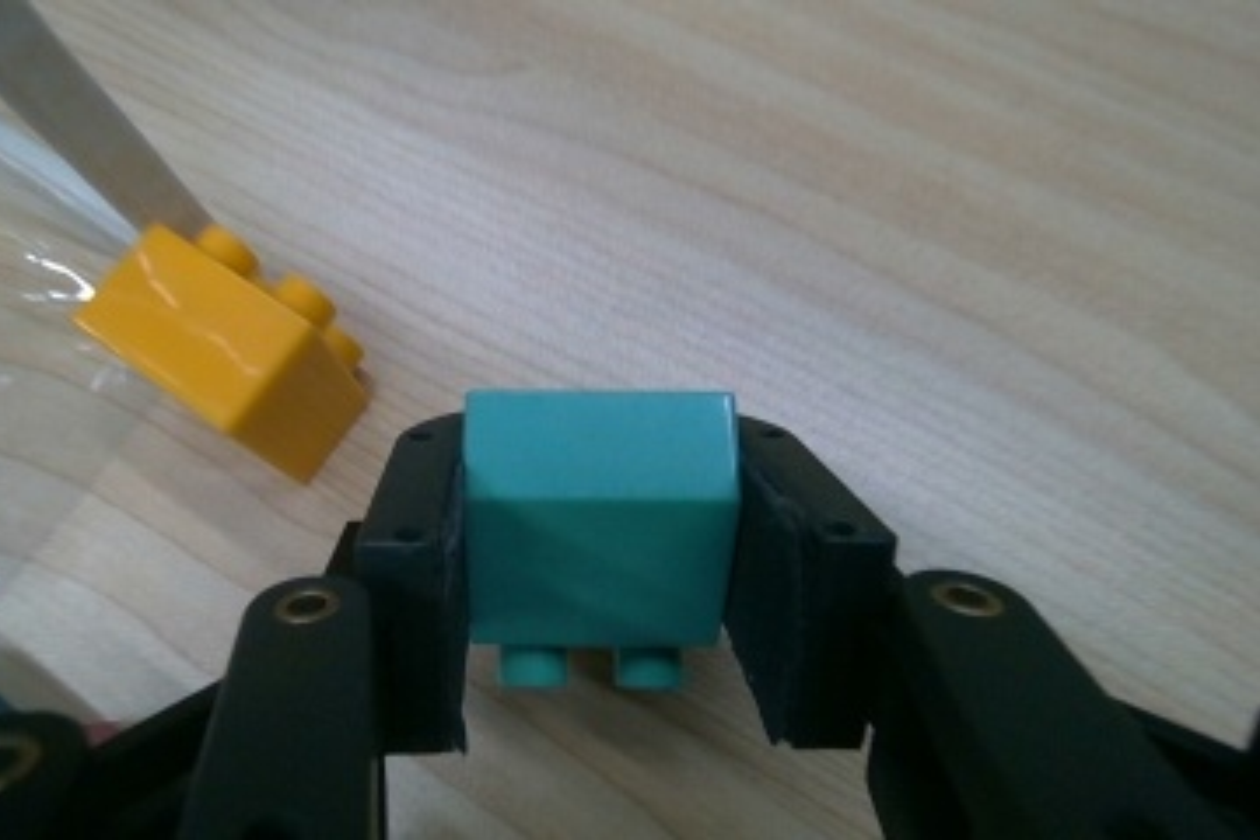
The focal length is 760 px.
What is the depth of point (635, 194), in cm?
14.4
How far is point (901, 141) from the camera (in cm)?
14.3
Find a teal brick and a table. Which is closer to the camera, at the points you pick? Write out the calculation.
Teal brick: pixel (596, 523), depth ≈ 7.7 cm
Table: pixel (918, 211), depth ≈ 13.8 cm
Depths: 7.7 < 13.8
Answer: teal brick
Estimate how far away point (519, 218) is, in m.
0.143
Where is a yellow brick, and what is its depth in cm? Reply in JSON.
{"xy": [225, 344], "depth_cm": 10.5}
